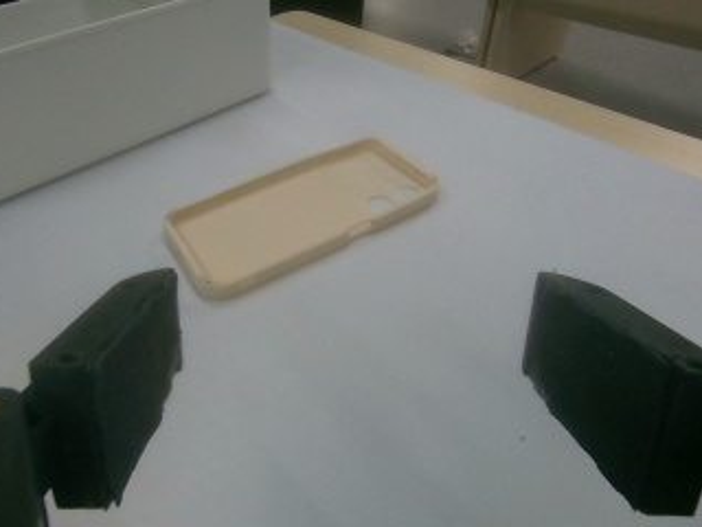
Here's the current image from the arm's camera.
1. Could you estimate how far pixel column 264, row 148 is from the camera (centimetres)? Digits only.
36.3
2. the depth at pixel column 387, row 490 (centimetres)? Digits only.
18.8
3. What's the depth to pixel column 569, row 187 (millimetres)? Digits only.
329
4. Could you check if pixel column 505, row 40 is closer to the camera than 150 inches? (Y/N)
Y.
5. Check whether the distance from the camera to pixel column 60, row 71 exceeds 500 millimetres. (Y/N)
N.
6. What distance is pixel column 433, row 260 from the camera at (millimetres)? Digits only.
279
